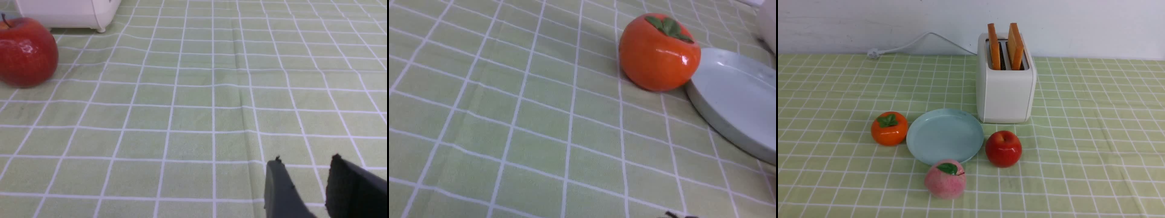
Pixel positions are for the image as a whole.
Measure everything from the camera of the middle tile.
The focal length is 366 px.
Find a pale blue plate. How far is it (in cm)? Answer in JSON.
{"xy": [744, 101], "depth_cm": 41.3}
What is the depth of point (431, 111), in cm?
26.6
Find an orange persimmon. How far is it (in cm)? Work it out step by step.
Location: (659, 51)
Opposite edges: (625, 27), (689, 78)
Apparent size = sqrt((689 - 625)^2 + (78 - 27)^2) = 82 px
True size ≈ 7.9 cm
Depth = focal length * true size / apparent size = 366 * 7.9 / 82 = 35.3 cm
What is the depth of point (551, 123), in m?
0.298
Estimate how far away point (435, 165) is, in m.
0.234
